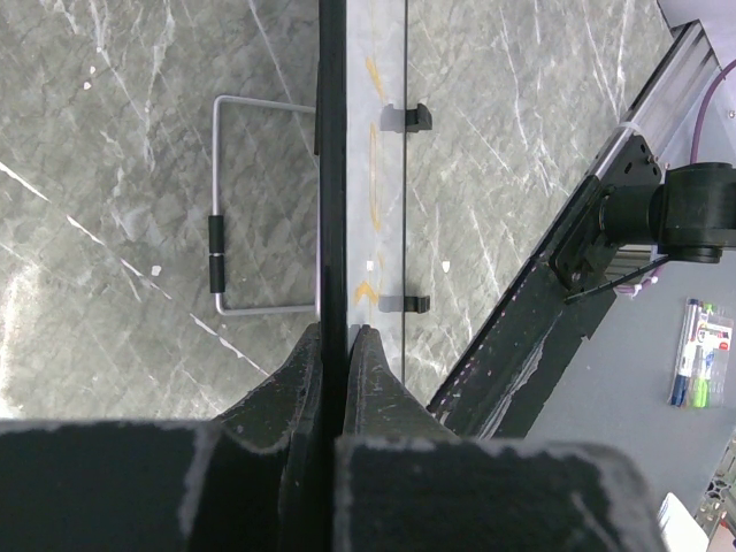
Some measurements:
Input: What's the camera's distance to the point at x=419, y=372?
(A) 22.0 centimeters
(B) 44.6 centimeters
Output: B
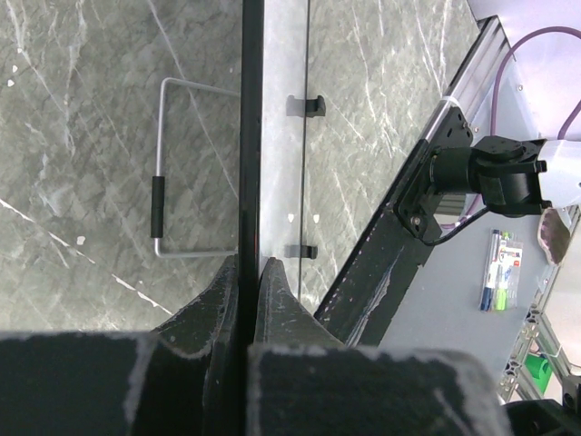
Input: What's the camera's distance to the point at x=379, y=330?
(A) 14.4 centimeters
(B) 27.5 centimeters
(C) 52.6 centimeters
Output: C
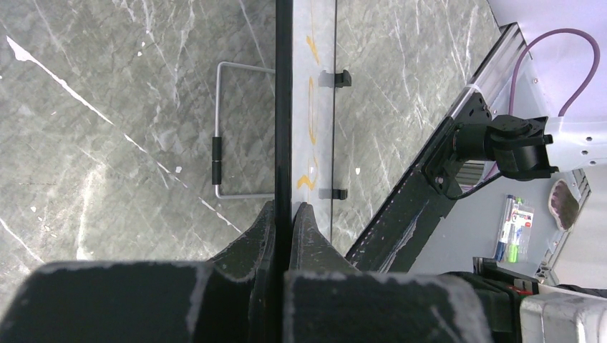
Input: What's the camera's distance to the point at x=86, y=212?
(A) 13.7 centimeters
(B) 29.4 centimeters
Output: B
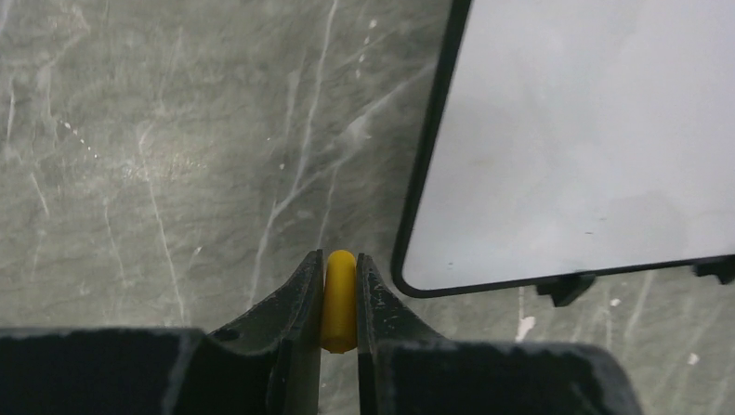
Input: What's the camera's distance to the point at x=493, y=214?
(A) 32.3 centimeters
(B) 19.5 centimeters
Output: B
